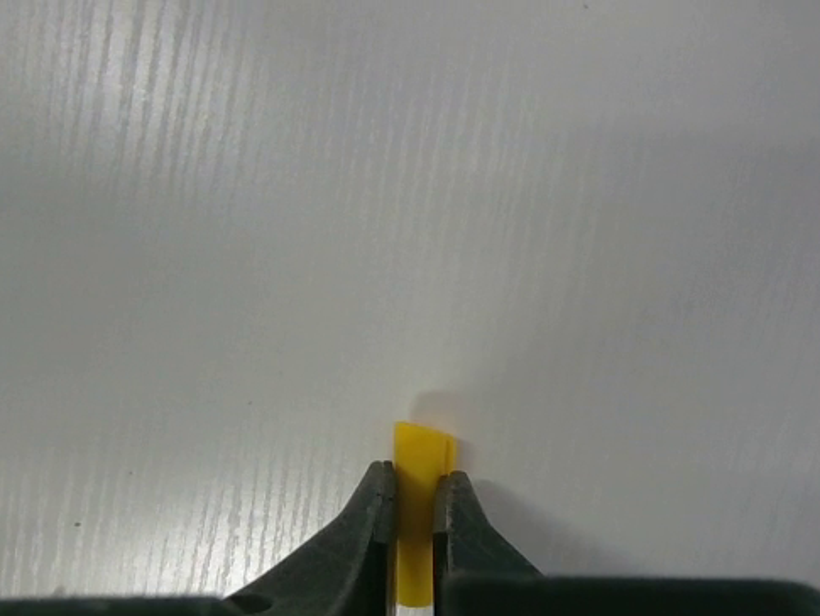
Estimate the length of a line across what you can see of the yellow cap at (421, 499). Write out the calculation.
Actual size ≈ 4.0 cm
Edges: (416, 607), (426, 428)
Apparent size = √((426 - 416)² + (607 - 428)²) = 179 px
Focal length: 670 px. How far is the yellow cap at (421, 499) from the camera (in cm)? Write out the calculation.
Depth = focal length × actual size / apparent size = 670 × 4.0 / 179 = 15.0 cm
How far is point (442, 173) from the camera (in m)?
0.15
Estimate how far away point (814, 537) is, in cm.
15.3
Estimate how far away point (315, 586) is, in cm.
8.2
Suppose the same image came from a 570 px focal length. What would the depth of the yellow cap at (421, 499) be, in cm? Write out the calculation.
Depth = focal length × actual size / apparent size = 570 × 4.0 / 179 = 12.7 cm
